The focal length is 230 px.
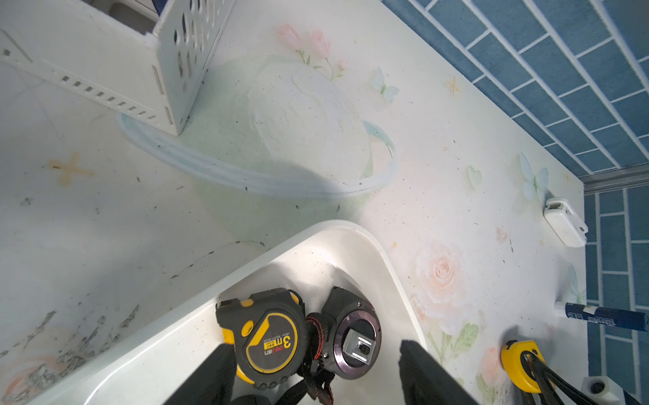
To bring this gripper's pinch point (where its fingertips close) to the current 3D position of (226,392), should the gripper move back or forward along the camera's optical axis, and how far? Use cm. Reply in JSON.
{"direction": "back", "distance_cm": 1.7}

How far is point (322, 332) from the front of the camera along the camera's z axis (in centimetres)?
18.6

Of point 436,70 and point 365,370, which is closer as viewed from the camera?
point 365,370

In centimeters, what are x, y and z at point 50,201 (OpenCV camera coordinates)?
(-17.7, -1.0, 15.0)

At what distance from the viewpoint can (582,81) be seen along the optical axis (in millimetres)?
375

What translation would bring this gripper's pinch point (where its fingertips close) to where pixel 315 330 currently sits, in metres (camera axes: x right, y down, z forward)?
(-0.001, 0.038, 0.094)

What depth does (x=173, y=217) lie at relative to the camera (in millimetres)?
179

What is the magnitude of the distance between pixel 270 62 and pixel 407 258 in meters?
0.254

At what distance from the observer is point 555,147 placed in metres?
0.511

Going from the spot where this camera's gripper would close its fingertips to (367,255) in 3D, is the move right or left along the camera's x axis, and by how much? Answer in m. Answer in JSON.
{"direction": "right", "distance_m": 0.042}

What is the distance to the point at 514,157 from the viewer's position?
1.369 ft

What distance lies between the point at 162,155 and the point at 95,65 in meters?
0.062

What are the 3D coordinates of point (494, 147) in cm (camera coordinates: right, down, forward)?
(30.7, -11.2, 39.1)

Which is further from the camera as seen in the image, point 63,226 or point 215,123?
point 215,123

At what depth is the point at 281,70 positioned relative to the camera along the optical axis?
0.759 ft

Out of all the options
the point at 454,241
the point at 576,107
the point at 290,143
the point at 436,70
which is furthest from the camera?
the point at 576,107

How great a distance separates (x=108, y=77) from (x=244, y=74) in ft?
0.354

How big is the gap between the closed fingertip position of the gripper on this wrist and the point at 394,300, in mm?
117

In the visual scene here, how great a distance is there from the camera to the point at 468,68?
0.389 metres

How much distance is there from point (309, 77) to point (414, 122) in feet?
0.517

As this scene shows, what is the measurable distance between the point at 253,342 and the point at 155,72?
16.8cm

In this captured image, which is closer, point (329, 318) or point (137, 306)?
point (137, 306)

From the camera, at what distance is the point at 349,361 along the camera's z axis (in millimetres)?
193

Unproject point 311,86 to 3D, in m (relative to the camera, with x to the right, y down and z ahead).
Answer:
(-0.007, -0.131, 0.245)

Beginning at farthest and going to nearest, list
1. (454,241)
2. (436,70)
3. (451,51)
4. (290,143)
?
(451,51) → (436,70) → (454,241) → (290,143)

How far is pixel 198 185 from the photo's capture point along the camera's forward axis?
188 millimetres

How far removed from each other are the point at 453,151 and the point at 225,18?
327mm
